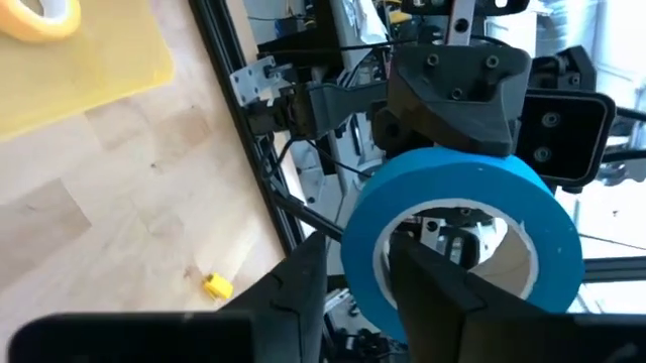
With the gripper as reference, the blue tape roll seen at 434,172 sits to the right.
